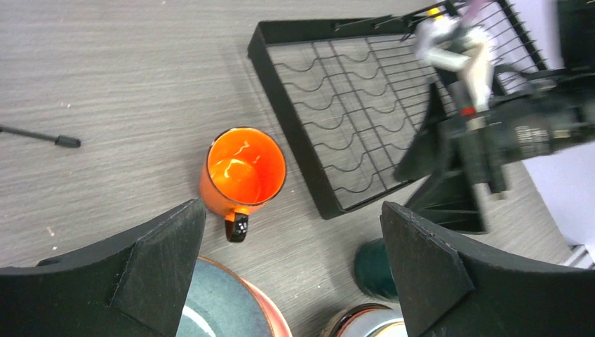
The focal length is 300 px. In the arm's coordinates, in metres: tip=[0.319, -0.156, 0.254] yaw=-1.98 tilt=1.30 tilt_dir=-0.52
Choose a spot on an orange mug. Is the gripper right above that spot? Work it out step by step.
Orange mug: at (244, 168)
Spot straight below the gripper: (215, 260)
Gap right in the picture: about 0.023 m
Gap up in the picture: about 0.113 m
Picture right, in the arm's axes = (cos(yaw), sin(yaw)) = (cos(-1.98), sin(-1.98)) = (-0.398, -0.917)
Picture up, in the arm's axes = (-sin(yaw), cos(yaw)) = (0.917, -0.398)
Move = gap right * picture right + gap up * picture up = 0.023 * (-0.398, -0.917) + 0.113 * (0.917, -0.398) = (0.094, -0.066) m
Goal = tip + move = (0.319, -0.156) + (0.094, -0.066) = (0.413, -0.222) m
Length of the move = sqrt(0.094^2 + (-0.066)^2) = 0.115 m
Lined up (within 0.02 m)? 0.115 >= 0.02, so no
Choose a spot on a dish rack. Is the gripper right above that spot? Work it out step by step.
Dish rack: at (344, 76)
Spot straight below the gripper: (215, 260)
Gap right in the picture: about 0.193 m
Gap up in the picture: about 0.328 m
Picture right, in the arm's axes = (cos(yaw), sin(yaw)) = (cos(-1.98), sin(-1.98)) = (-0.398, -0.917)
Picture up, in the arm's axes = (-sin(yaw), cos(yaw)) = (0.917, -0.398)
Move = gap right * picture right + gap up * picture up = 0.193 * (-0.398, -0.917) + 0.328 * (0.917, -0.398) = (0.224, -0.308) m
Goal = tip + move = (0.319, -0.156) + (0.224, -0.308) = (0.543, -0.464) m
Length of the move = sqrt(0.224^2 + (-0.308)^2) = 0.381 m
Lined up (within 0.02 m)? 0.381 >= 0.02, so no
